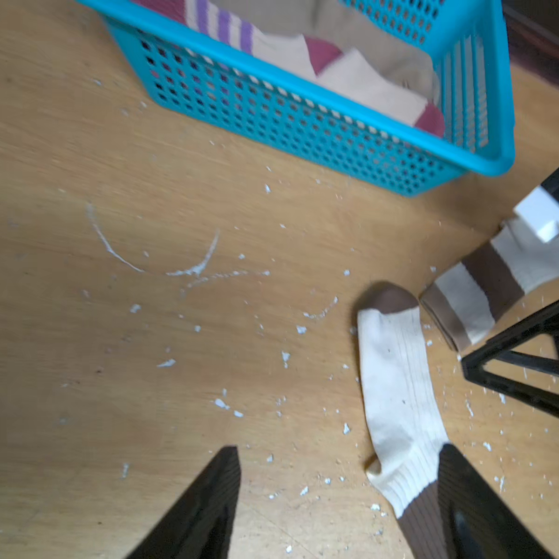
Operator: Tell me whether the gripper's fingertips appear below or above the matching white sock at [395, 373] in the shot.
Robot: The gripper's fingertips appear below the matching white sock at [395, 373] in the shot.
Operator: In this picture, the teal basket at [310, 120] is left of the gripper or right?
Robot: Pretty sure it's left.
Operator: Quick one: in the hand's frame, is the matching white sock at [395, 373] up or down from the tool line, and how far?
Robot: The gripper should go 11.6 cm down.
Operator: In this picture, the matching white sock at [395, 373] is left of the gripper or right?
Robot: Pretty sure it's right.
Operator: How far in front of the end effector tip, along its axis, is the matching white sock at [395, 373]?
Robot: Still 16.1 cm.
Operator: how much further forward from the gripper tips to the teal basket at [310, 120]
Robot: The teal basket at [310, 120]: 22.0 cm.
